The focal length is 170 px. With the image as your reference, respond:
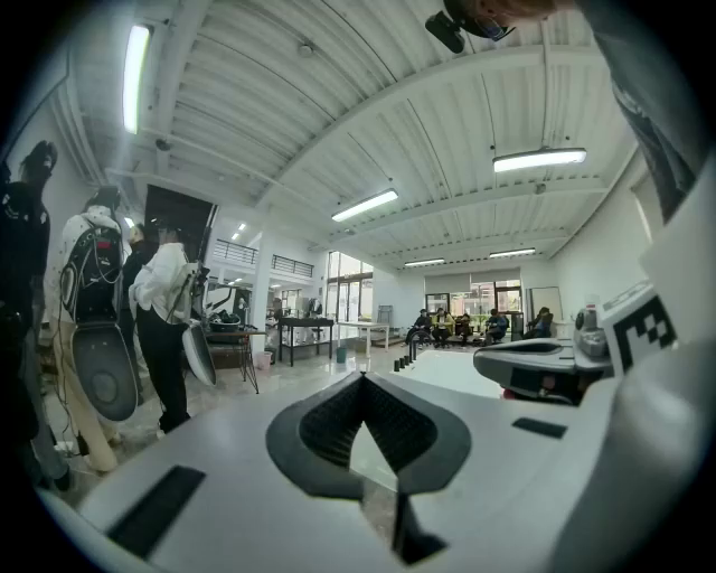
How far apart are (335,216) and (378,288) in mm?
4027

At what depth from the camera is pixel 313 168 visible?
2049mm

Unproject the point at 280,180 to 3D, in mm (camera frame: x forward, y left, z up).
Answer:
(2026, 1155, 1534)

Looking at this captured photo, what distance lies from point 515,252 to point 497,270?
4.855 feet

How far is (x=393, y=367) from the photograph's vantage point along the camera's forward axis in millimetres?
3142

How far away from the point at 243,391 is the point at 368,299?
15.628 ft

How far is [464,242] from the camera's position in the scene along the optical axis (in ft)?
13.286

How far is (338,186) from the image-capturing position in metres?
2.433

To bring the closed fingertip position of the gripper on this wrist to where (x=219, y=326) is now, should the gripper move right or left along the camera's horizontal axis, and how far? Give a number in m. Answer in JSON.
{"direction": "left", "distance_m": 1.344}

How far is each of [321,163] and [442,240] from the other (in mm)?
3431

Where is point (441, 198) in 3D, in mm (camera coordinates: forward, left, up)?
(2551, -1355, 1550)

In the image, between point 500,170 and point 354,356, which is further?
point 354,356

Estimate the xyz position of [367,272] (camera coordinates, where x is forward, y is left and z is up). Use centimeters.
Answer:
(602.1, -19.6, 59.1)

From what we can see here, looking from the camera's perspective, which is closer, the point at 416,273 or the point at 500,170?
the point at 500,170

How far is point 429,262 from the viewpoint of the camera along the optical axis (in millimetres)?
4965

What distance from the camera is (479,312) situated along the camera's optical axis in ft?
16.088

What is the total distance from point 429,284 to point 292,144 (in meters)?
5.458

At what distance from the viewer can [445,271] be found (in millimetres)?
5398

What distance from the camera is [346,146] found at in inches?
66.87

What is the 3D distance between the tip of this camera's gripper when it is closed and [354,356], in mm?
4095

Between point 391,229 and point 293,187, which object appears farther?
point 391,229

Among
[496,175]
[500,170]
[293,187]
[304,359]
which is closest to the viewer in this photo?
[500,170]

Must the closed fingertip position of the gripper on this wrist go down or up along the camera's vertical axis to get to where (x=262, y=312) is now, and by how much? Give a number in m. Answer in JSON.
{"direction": "down", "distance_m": 0.363}

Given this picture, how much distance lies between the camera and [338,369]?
9.416 feet

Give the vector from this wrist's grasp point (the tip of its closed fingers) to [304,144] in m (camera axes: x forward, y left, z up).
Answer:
(1.540, 0.707, 1.820)

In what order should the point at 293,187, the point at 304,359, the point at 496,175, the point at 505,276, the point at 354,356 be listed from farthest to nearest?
the point at 505,276, the point at 354,356, the point at 304,359, the point at 293,187, the point at 496,175

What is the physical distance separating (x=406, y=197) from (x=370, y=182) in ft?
2.247
